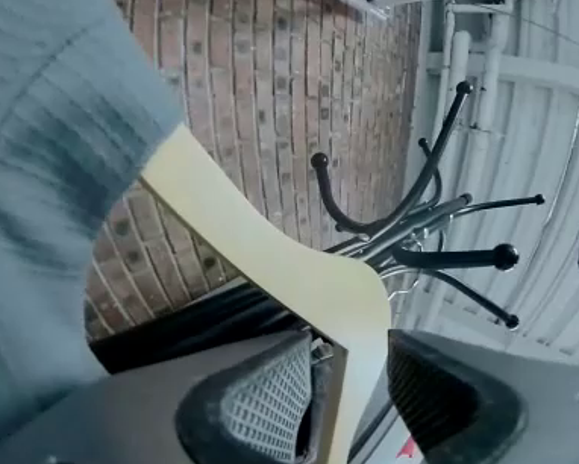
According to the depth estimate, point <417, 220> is 27.4 centimeters from the camera.
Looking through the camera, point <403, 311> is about 177.8 centimeters away.
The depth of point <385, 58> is 80.6 centimeters.
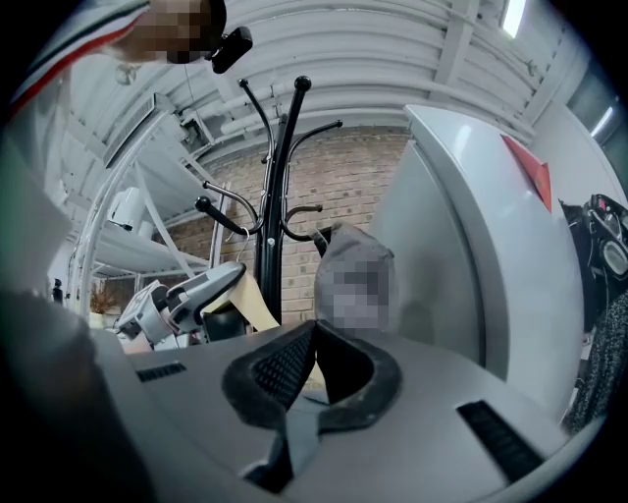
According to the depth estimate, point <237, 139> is 121.6 centimeters from the camera.
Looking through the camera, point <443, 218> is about 18.8 centimeters away.
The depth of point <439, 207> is 19.4 centimeters.
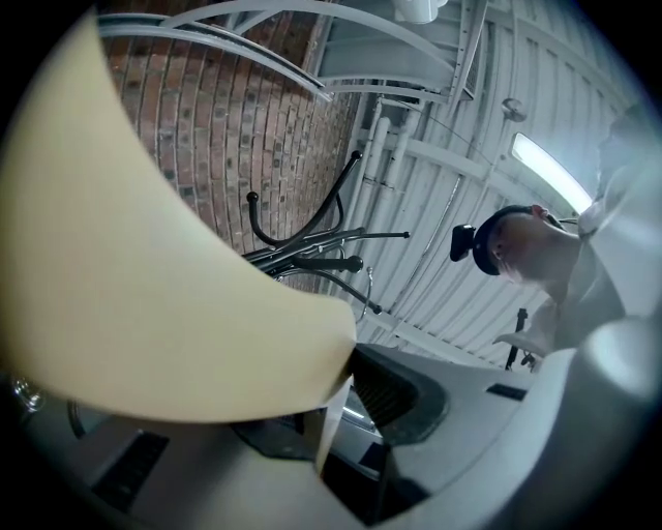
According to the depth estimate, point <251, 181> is 60.3 centimeters from the camera.
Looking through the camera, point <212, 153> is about 39.8 centimeters away.
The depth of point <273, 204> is 77.9 centimeters.
